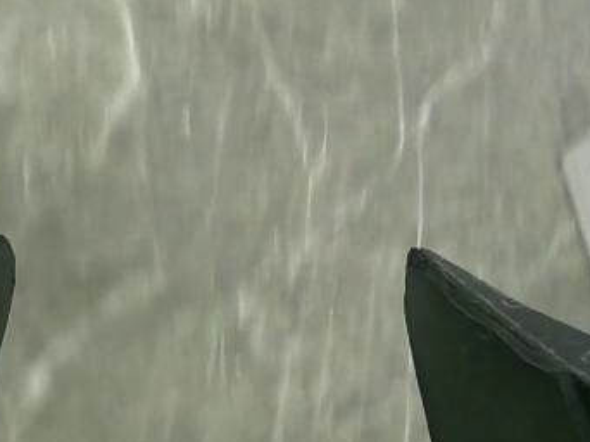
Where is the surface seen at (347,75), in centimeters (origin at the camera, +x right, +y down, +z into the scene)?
(4.1, -11.6, 53.7)

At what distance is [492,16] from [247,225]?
39.5 cm

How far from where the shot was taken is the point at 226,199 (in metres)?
0.44

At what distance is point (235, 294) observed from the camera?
42.4cm

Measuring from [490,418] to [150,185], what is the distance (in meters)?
0.33

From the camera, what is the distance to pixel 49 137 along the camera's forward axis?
0.38 m

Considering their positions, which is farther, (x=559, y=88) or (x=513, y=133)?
(x=559, y=88)

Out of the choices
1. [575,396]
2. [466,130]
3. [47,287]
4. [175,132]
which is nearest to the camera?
[575,396]

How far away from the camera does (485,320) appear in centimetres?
10.5

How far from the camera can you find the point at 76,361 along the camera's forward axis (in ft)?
1.16

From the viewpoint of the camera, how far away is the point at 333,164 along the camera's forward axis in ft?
1.65

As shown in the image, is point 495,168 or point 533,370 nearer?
point 533,370

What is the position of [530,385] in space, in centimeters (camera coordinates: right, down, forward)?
(3.0, 2.1, 9.0)

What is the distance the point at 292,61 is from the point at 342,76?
48 millimetres

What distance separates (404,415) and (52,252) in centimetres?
26.5

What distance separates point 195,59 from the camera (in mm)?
453

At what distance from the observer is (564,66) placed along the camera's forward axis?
74.4 cm

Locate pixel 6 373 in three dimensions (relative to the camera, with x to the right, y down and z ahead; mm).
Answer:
(-145, 77, 331)

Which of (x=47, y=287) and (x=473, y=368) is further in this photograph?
(x=47, y=287)

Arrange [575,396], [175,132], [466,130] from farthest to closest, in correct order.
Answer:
[466,130]
[175,132]
[575,396]

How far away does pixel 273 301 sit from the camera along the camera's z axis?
0.44 metres

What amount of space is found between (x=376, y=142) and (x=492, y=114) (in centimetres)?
16.1
